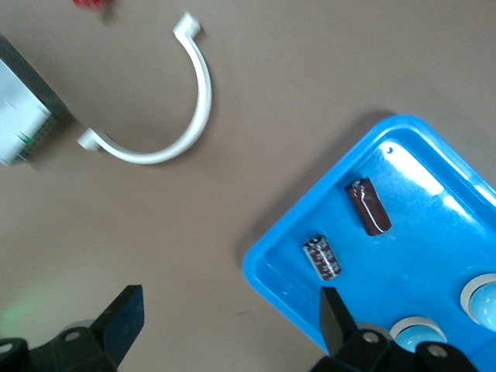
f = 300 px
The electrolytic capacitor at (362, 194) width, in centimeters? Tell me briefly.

2.7 cm

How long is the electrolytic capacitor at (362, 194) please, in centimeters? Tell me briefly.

About 6.5 cm.

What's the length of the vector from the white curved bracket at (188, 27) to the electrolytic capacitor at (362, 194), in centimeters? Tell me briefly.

Roughly 25.5 cm in a straight line.

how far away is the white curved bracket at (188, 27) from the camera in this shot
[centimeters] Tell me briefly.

The depth is 31.2 cm.

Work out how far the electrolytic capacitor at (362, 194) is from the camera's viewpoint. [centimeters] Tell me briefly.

The electrolytic capacitor at (362, 194) sits about 32.3 cm away.

